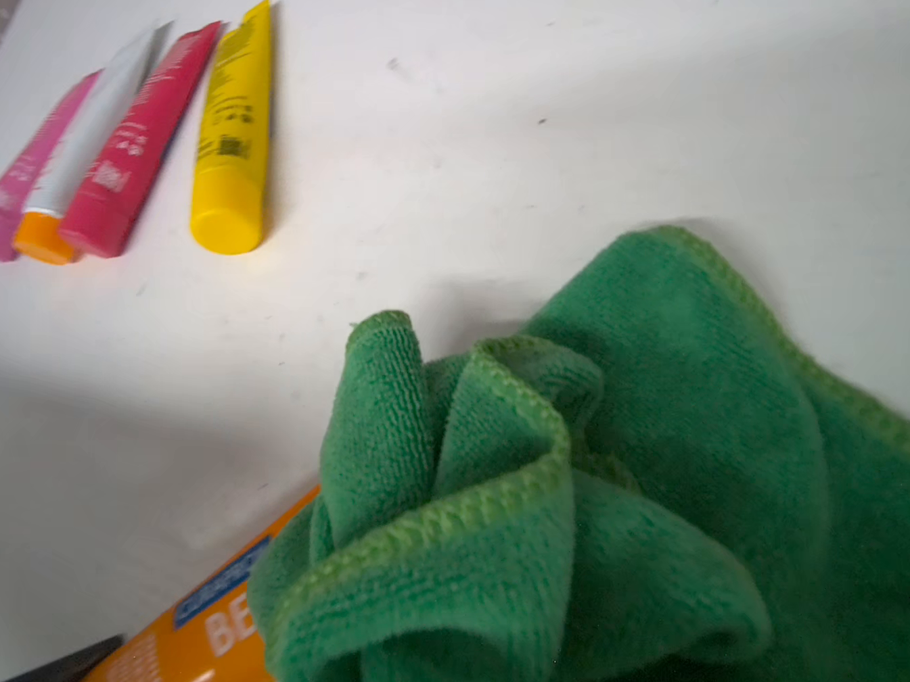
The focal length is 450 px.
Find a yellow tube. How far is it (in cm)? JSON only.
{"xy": [224, 198], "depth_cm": 16.7}
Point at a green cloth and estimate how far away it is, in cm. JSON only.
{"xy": [739, 505], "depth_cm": 7.9}
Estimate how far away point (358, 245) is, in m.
0.153
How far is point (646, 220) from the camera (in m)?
0.113
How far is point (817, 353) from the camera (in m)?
0.091
